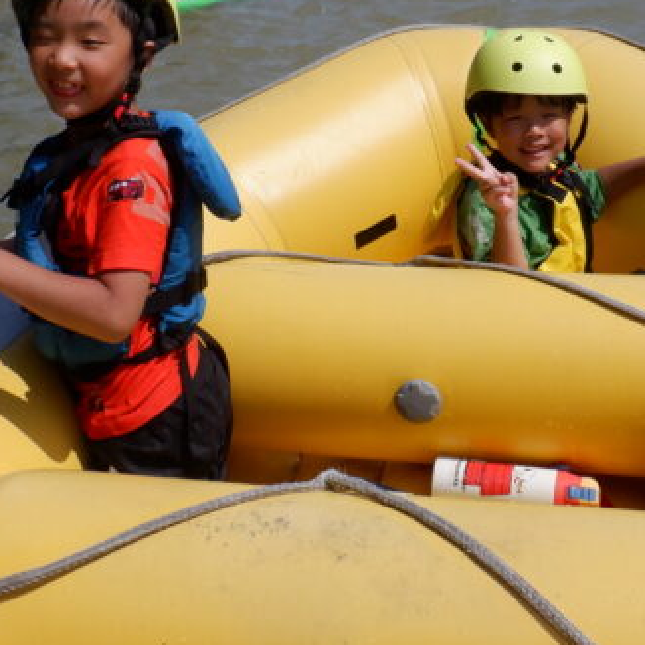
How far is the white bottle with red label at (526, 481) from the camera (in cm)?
210.6
